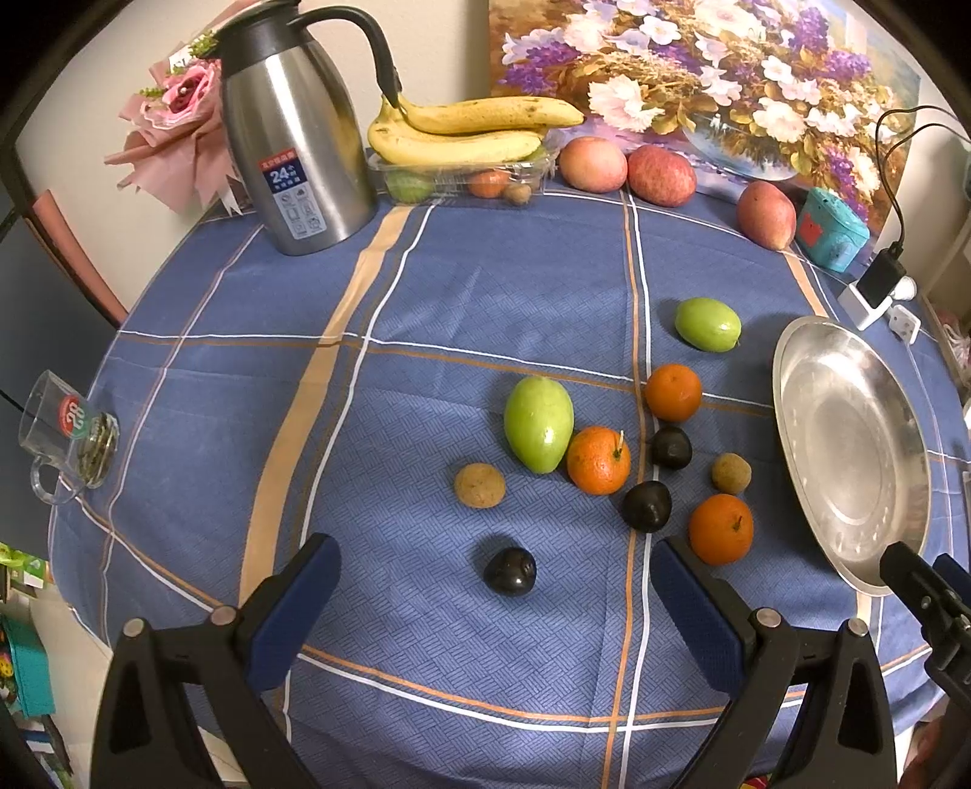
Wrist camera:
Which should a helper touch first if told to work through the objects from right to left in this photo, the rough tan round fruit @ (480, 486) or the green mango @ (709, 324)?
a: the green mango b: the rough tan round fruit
a
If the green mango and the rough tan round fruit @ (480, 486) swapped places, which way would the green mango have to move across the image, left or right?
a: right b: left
b
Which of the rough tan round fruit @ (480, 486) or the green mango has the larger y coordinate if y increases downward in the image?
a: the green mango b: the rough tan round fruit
b
